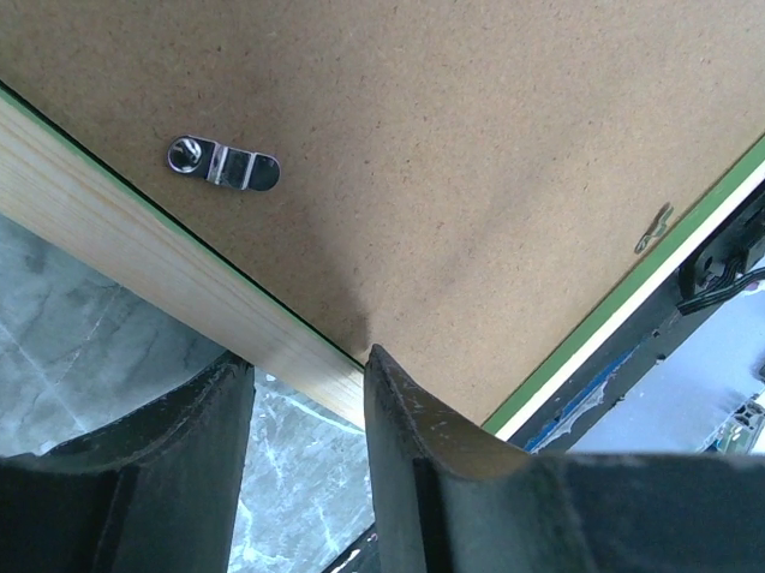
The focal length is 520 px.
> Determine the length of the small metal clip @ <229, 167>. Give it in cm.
2.4 cm
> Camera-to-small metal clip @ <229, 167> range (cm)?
10.8 cm
